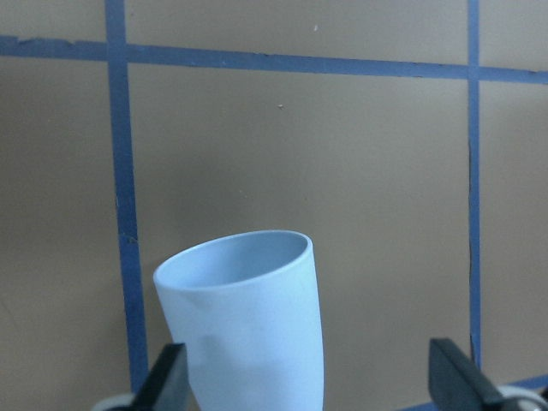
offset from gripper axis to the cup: 2.7 centimeters to the left and 2.3 centimeters up
